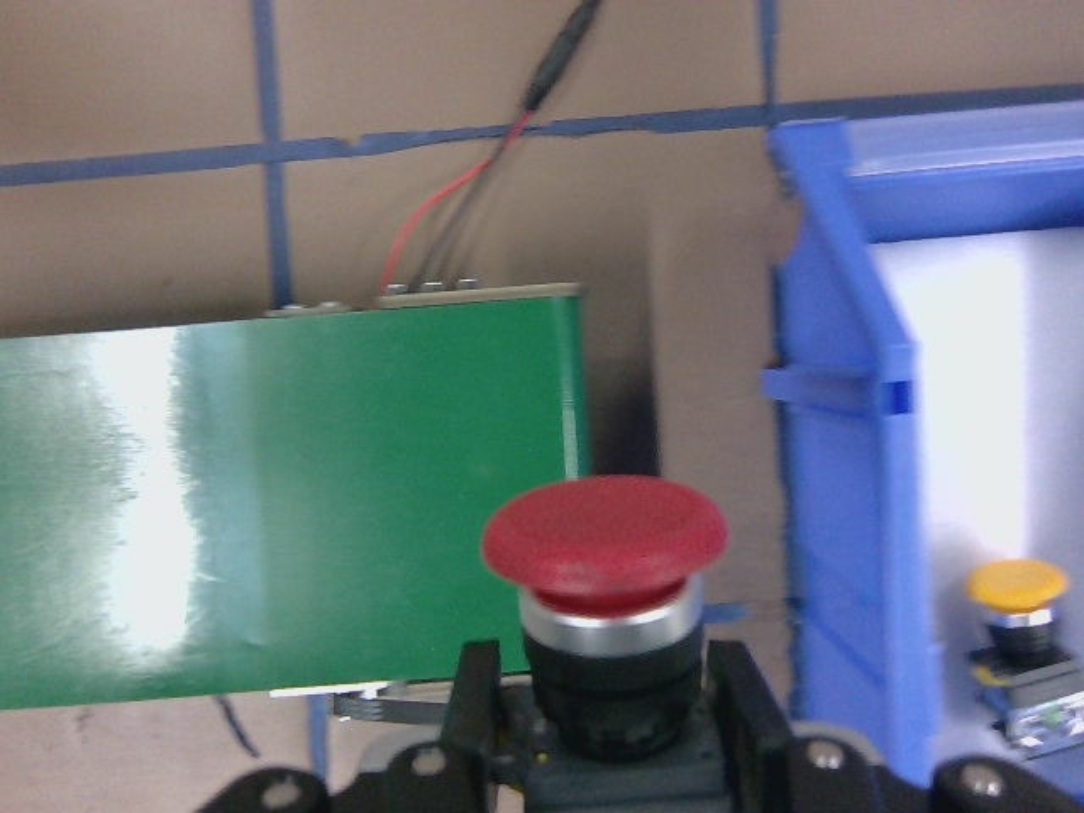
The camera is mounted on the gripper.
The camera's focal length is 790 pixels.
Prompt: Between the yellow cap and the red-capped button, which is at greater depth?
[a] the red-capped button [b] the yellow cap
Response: b

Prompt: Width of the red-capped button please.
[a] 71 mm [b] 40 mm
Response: b

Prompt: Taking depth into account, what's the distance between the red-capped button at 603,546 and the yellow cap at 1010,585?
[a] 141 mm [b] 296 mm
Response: b

